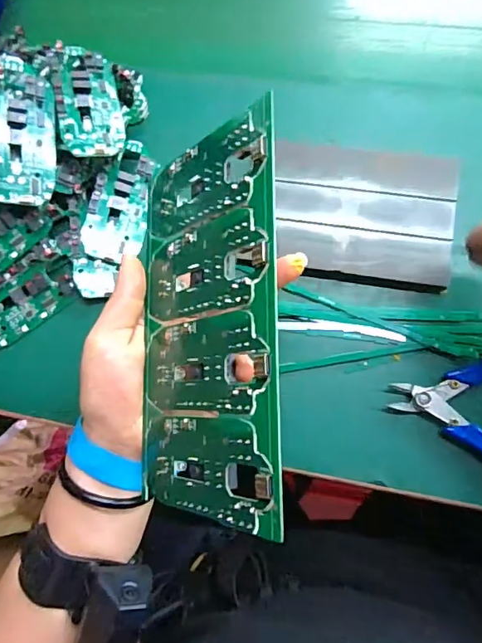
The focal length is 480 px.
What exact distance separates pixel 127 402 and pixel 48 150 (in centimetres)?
19.7

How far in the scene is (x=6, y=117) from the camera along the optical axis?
0.32m

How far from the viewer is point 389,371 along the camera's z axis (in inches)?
13.22

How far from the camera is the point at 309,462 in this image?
0.34 meters

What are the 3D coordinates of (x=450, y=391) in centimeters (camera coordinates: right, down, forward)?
(14.0, 4.7, 32.8)

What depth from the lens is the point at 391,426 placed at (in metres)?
0.34

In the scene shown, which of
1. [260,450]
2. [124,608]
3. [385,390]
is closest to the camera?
[260,450]

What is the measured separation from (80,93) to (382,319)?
27.5cm

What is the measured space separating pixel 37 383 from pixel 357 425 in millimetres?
241

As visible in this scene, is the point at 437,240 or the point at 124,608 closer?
the point at 124,608

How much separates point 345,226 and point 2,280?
0.843 ft

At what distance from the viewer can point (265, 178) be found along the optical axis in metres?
0.21

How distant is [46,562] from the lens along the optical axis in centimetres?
27.2

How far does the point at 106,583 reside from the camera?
10.05 inches

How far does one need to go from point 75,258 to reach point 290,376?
0.18 metres

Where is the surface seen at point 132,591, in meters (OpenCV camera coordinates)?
(-0.058, 0.145, 0.253)

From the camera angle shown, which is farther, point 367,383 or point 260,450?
point 367,383

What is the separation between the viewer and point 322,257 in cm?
34.7

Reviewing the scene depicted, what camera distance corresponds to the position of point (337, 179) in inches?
14.05

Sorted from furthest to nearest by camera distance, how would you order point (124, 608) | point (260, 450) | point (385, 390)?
point (385, 390) → point (124, 608) → point (260, 450)

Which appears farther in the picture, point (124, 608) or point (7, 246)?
point (7, 246)

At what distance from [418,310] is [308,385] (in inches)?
3.68

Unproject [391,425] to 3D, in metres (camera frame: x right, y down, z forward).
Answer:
(0.104, 0.072, 0.336)
